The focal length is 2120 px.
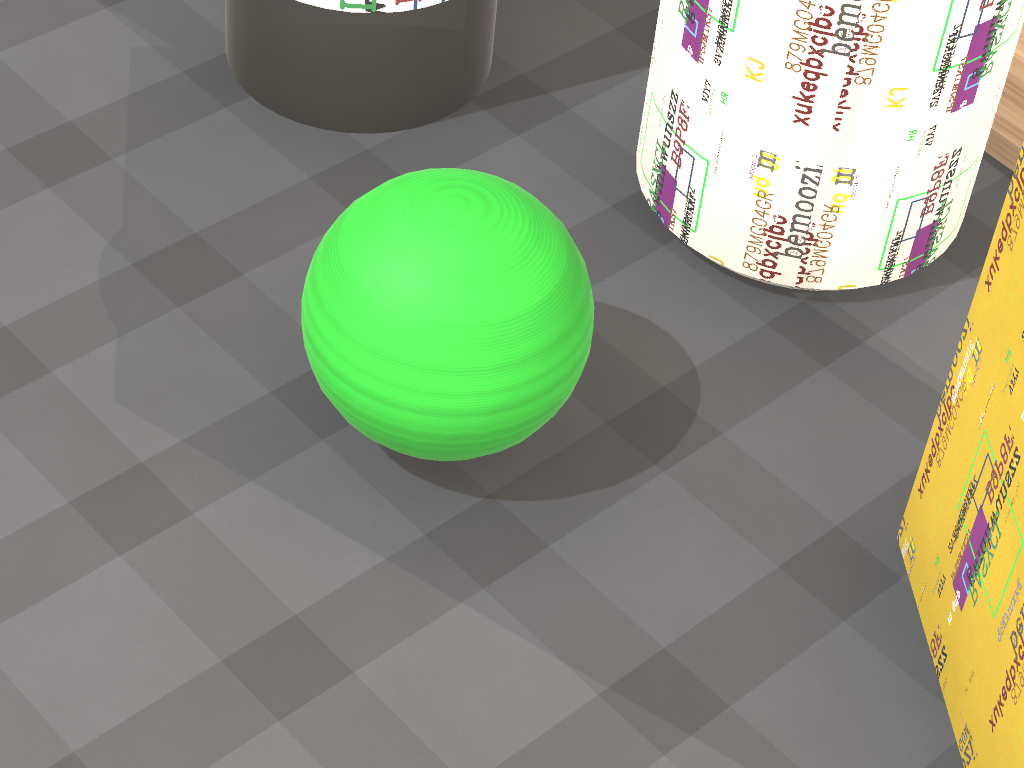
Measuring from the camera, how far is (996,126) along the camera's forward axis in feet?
1.95

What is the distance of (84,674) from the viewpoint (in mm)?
447

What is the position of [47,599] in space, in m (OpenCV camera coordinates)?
(-0.101, 0.047, 0.460)

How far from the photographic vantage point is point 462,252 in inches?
17.89

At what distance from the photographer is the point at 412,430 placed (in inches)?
18.32

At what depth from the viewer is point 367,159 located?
574 millimetres

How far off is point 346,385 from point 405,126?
13.8 centimetres

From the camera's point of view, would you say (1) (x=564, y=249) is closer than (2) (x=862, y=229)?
Yes

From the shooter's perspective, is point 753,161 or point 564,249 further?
point 753,161

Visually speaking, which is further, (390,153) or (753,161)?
(390,153)

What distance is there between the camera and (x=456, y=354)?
17.84 inches

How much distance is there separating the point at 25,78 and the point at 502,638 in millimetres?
229

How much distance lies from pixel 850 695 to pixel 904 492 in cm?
6.4

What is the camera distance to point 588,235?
1.836ft

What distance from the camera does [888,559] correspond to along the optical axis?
0.49 meters

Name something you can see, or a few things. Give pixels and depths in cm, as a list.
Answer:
- ball (447,314): 45.2 cm

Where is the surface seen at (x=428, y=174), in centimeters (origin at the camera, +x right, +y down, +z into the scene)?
(-1.9, -4.7, 47.3)

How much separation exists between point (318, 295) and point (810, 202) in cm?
13.1
